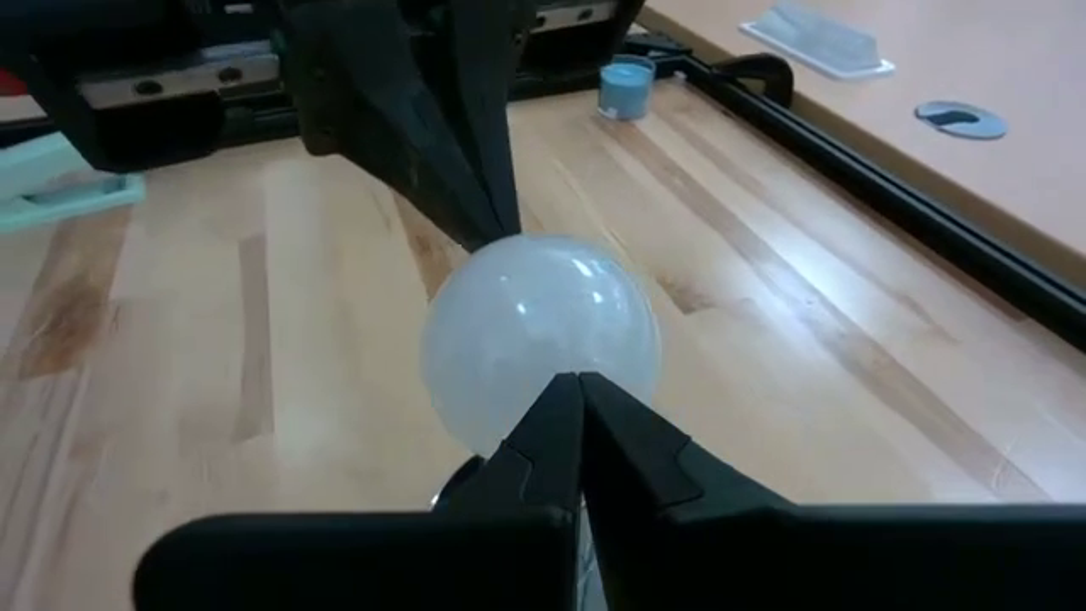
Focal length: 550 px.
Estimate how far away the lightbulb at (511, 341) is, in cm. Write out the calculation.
Actual span: about 5.7 cm
Edges: (423, 371), (645, 298)
Span in pixels = sqrt((645 - 423)^2 + (371 - 298)^2) = 234 px
Depth = focal length * actual span / span in pixels = 550 * 5.7 / 234 = 13.4 cm
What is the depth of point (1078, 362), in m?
0.305
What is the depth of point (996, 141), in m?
0.477
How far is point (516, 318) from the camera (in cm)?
12.5
